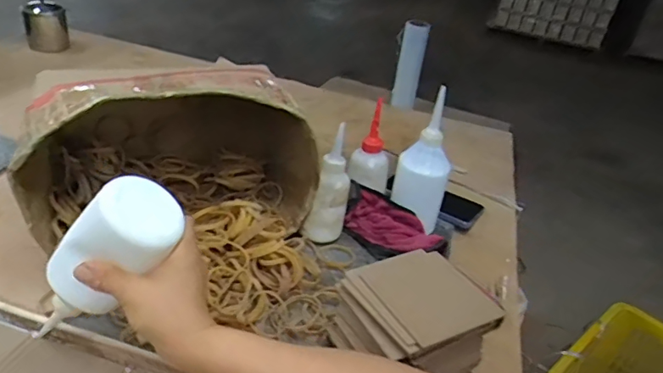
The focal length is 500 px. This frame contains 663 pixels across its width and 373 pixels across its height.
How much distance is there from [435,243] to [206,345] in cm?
35.1

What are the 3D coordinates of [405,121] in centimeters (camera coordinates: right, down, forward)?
(16.8, -14.7, 114.1)

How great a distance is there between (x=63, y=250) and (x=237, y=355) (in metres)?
0.17

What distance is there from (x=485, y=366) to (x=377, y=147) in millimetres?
314

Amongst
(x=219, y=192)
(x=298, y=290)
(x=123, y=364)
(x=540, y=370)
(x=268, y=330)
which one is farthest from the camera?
(x=540, y=370)

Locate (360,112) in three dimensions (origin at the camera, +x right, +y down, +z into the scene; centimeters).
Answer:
(6.6, -16.7, 113.2)

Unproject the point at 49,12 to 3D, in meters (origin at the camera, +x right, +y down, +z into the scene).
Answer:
(-0.649, -0.401, 1.156)

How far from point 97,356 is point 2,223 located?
286mm

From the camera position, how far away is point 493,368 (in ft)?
1.80

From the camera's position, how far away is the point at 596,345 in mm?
1295

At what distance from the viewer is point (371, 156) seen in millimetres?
717

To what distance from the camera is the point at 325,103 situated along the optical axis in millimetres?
1137

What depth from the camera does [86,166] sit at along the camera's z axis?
64.8 cm

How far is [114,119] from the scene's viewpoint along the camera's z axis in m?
0.72

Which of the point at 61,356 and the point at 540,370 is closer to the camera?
the point at 61,356

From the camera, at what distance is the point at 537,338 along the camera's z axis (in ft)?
4.65

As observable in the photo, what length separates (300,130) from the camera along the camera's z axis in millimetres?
589

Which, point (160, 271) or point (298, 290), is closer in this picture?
point (160, 271)

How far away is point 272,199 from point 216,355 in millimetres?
377

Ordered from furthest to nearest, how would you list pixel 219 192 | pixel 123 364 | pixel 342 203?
pixel 219 192 → pixel 342 203 → pixel 123 364

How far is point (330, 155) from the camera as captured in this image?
2.132ft

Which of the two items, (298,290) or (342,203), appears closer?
(298,290)

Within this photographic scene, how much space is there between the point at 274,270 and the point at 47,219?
0.869 feet
